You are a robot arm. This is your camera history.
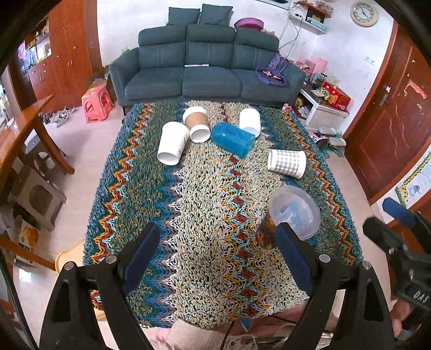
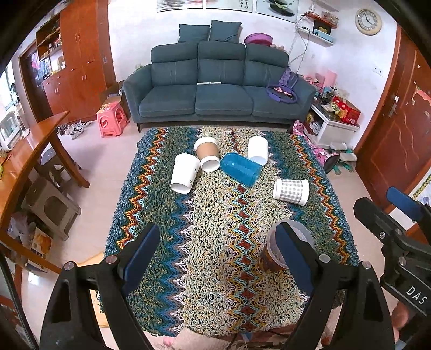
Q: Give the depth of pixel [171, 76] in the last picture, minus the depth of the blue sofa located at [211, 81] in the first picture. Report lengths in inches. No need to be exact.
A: 11 inches
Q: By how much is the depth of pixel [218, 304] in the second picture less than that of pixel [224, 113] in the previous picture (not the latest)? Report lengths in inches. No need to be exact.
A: 11 inches
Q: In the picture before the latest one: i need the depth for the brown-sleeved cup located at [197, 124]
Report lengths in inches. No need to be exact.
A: 16 inches
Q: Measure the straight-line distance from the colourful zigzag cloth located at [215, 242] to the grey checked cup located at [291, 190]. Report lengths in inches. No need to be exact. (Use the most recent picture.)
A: 9 inches
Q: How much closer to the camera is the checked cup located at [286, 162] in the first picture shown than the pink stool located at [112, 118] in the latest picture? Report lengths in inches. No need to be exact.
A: 45 inches
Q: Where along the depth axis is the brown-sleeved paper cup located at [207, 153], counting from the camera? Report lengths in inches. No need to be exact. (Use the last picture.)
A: 17 inches
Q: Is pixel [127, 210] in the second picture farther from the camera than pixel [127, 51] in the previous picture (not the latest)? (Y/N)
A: N
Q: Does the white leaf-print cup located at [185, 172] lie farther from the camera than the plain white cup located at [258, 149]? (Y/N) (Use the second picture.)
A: N
